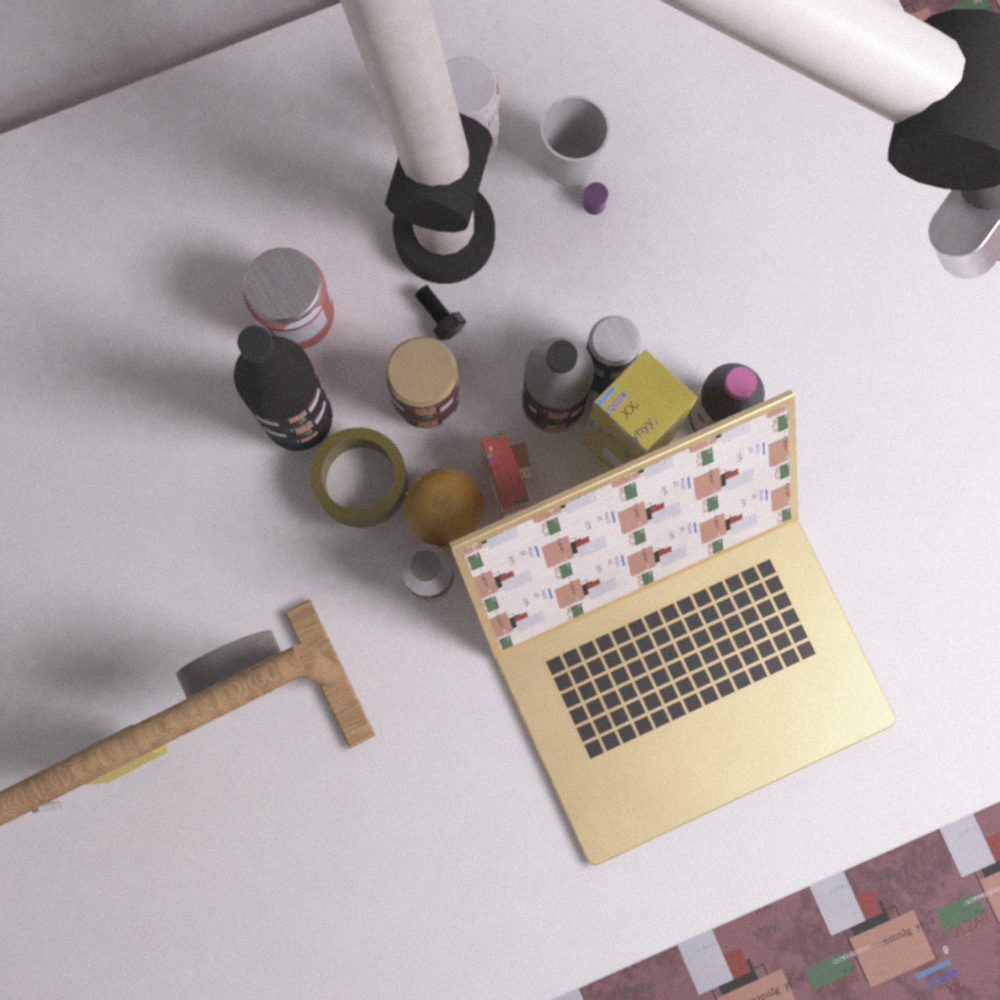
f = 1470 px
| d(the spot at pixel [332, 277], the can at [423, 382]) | 0.21 metres |
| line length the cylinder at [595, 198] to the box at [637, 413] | 0.33 metres |
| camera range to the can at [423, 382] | 1.49 metres |
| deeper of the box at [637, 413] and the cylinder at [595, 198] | the cylinder |
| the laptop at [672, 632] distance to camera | 1.55 metres |
